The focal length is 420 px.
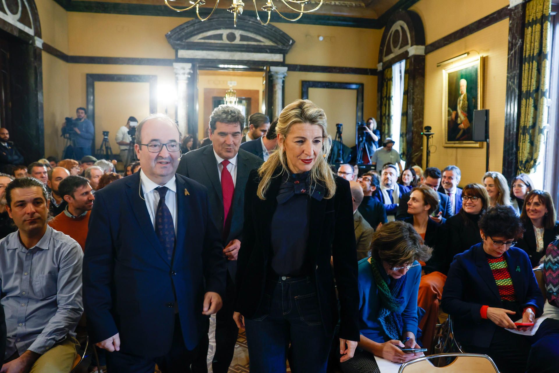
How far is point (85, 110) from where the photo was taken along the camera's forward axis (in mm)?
10078

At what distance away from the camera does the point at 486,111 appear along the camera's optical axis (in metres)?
6.23

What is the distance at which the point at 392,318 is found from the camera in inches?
83.0

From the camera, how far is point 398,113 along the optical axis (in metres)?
10.1

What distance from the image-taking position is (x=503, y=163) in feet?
20.7

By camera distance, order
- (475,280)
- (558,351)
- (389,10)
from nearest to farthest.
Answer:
(558,351) → (475,280) → (389,10)

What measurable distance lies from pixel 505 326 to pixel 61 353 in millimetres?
2213

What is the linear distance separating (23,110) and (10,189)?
7.48 metres

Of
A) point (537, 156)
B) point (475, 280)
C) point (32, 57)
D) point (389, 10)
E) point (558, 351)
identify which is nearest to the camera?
point (558, 351)

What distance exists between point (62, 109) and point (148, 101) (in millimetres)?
1947

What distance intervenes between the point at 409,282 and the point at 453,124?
634 cm

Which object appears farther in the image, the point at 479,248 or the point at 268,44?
the point at 268,44

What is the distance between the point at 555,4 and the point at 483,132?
187 centimetres

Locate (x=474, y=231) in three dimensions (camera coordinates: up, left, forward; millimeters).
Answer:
(-376, -1629, 3502)

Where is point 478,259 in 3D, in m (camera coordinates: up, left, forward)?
(-0.43, -1.18, 2.48)

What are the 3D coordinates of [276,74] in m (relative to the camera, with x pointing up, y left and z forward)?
(2.78, 0.08, 10.41)

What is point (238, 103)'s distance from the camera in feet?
49.3

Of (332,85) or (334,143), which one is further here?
(332,85)

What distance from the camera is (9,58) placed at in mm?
8078

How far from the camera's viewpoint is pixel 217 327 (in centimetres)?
244

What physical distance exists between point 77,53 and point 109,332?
10127 mm

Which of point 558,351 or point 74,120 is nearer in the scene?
point 558,351

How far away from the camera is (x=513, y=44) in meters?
6.03
